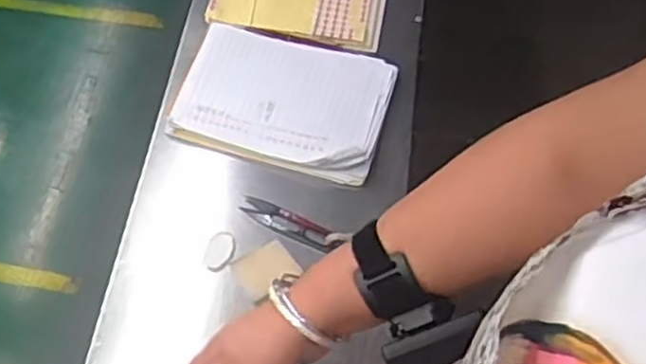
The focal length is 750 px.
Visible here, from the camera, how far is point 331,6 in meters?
0.858

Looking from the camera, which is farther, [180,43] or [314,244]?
[180,43]

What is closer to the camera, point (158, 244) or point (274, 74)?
point (158, 244)

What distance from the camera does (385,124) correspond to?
769mm

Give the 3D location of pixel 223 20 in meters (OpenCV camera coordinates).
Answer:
(-0.115, -0.186, 0.845)

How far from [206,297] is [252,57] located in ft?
0.882

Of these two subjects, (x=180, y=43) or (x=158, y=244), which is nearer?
(x=158, y=244)

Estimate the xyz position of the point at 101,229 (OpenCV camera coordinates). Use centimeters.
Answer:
(-23.0, 5.0, 75.4)

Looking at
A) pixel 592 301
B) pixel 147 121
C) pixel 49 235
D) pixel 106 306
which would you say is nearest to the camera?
pixel 592 301

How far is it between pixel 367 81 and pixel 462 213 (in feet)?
1.238

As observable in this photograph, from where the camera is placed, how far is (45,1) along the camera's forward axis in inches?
34.99

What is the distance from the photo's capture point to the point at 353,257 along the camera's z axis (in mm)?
483

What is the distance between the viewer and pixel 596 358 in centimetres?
25.4

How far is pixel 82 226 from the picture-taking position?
745 mm

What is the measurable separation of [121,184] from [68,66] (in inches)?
6.30

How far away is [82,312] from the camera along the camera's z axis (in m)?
0.697

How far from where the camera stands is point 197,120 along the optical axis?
0.761 meters

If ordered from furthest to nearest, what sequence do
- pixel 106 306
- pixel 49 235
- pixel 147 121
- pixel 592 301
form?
pixel 147 121
pixel 49 235
pixel 106 306
pixel 592 301

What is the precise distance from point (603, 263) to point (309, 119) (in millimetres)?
518

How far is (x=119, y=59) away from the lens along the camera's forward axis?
2.803ft

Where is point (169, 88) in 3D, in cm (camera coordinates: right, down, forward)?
(-17.8, -10.8, 84.1)

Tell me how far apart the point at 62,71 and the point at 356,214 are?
0.377 m

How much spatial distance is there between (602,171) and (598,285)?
0.503 feet
